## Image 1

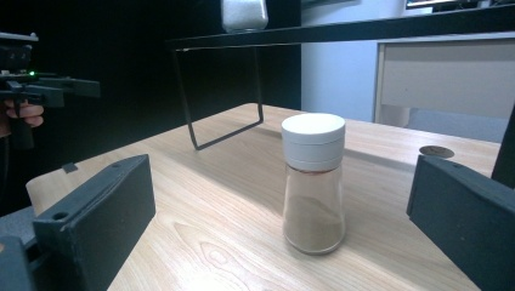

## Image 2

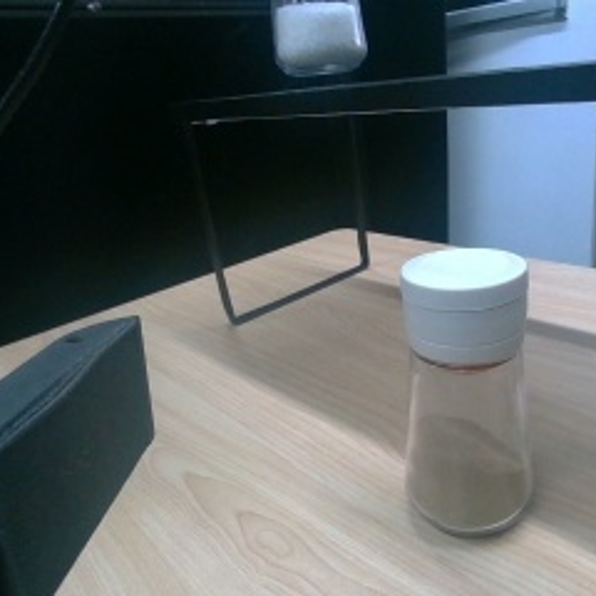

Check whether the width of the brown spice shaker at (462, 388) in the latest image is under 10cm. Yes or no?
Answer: Yes
